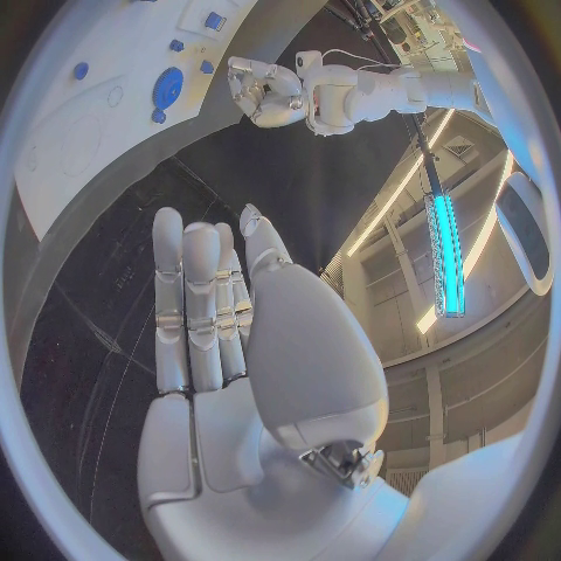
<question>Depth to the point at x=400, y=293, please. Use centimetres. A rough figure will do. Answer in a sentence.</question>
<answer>The photo places the point at x=400, y=293 at a depth of 220 cm.</answer>
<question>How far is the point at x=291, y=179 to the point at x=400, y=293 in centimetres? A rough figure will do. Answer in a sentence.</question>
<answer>The straight-line distance between the point at x=291, y=179 and the point at x=400, y=293 is 245 cm.</answer>
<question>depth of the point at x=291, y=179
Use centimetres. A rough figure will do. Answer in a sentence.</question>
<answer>The depth of the point at x=291, y=179 is 103 cm.</answer>
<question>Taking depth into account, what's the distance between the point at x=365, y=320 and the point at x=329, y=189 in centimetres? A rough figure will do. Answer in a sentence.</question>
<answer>distance from the point at x=365, y=320 to the point at x=329, y=189 is roughly 192 cm</answer>
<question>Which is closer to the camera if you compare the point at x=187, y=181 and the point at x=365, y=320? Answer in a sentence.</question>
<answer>Of the two, the point at x=187, y=181 and the point at x=365, y=320, the one nearest the camera is the point at x=187, y=181.</answer>
